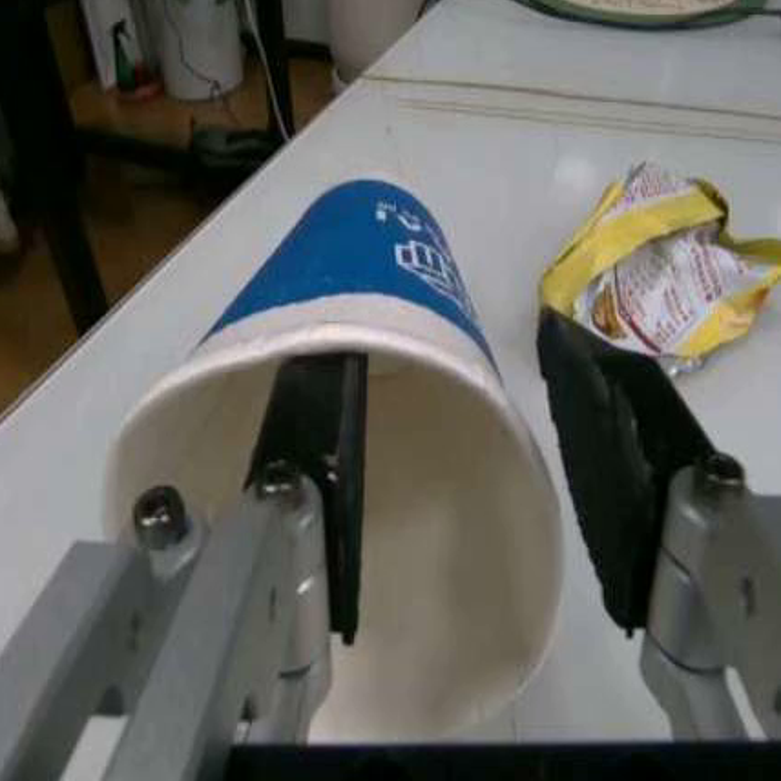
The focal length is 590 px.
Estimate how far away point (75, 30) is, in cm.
258.1
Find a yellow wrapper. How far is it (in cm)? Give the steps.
Location: (650, 274)
Edges: (590, 218), (749, 327)
Span in the image = √((749 - 590)² + (327 - 218)²) = 193 px
Actual span ≈ 7.4 cm
Depth = focal length × actual span / span in the image = 590 × 7.4 / 193 = 22.6 cm
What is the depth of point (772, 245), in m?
0.232
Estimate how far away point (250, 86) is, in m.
2.571
